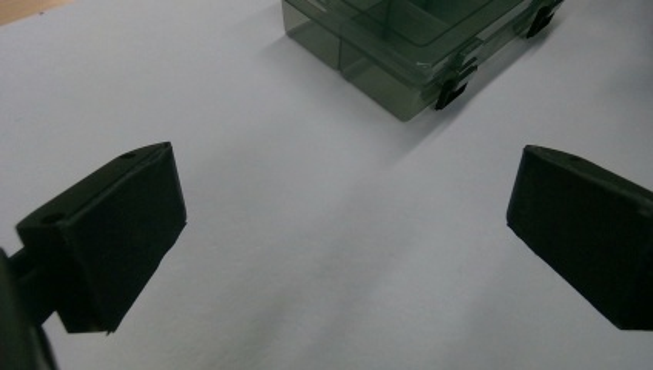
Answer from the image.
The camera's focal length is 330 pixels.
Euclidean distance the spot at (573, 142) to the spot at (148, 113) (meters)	0.275
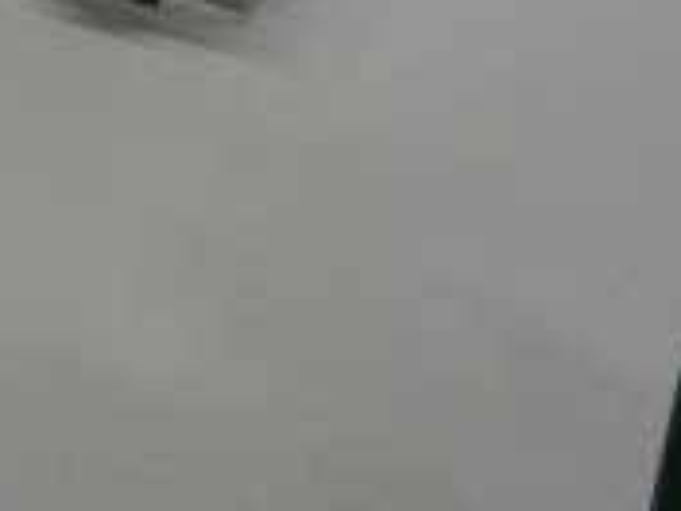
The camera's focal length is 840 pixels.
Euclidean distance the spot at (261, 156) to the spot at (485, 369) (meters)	0.074
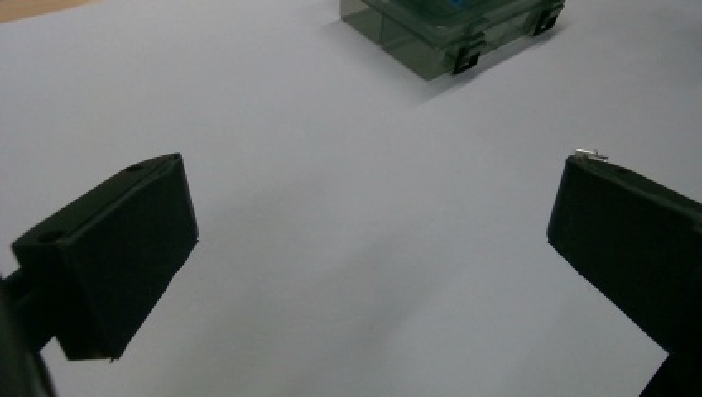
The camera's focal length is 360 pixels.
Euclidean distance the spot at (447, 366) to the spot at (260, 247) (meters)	0.113
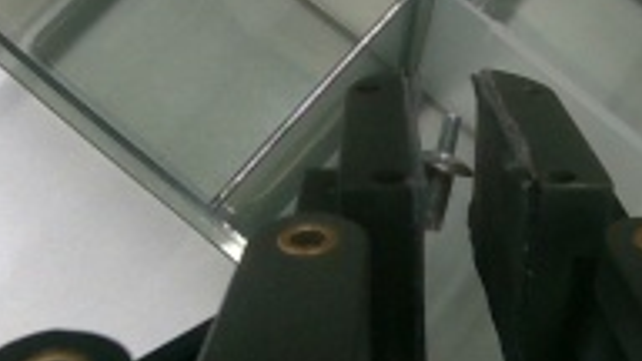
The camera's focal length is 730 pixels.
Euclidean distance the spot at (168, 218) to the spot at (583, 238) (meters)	0.088
